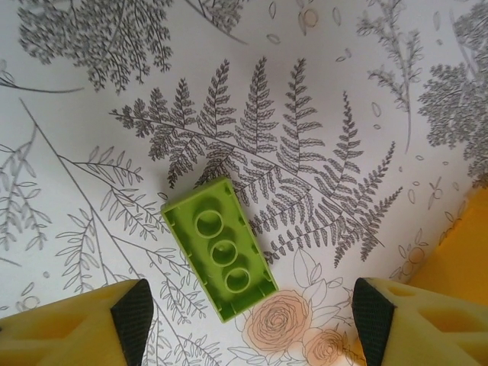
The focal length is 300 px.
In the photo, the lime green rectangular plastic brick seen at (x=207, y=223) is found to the left of the gripper.
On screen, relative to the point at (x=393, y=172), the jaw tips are lower.
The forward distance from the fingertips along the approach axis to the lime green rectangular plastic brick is 1.8 inches.
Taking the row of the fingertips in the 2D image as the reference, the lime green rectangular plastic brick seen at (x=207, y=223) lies above it.
